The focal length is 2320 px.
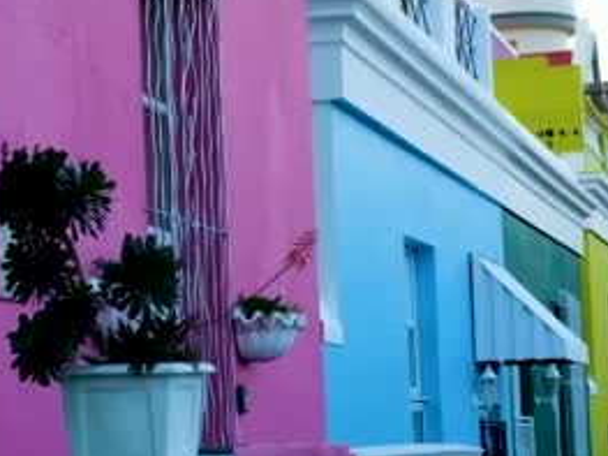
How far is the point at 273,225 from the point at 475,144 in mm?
6675

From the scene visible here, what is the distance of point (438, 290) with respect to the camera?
48.6 ft

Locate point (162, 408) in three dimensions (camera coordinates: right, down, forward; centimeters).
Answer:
(-34, 44, 563)

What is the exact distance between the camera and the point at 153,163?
8.71 metres

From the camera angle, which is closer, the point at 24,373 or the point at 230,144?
the point at 24,373

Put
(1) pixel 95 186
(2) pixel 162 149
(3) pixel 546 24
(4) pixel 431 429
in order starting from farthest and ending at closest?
(3) pixel 546 24
(4) pixel 431 429
(2) pixel 162 149
(1) pixel 95 186

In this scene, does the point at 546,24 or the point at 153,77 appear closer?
the point at 153,77

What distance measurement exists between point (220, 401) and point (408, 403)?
4.69 metres

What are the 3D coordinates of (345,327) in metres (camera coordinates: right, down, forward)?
(0.22, 0.53, 12.33)

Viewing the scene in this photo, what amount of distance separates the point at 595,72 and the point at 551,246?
13.8m

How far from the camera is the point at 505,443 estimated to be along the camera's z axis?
16.5 meters

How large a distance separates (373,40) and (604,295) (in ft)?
39.0

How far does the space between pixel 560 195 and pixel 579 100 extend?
2.00 m

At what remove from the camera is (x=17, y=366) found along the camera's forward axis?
556cm

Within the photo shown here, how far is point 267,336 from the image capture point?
9.24 meters

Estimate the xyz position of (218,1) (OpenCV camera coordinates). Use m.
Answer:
(-0.35, -0.93, 9.49)

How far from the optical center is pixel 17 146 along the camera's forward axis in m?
7.19

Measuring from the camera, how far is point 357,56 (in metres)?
12.7

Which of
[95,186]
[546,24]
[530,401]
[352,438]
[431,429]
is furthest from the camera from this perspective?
[546,24]

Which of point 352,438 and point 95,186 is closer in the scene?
point 95,186

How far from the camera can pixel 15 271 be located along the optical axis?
5.60 m

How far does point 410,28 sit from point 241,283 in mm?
4290

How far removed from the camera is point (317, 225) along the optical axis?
39.0 feet
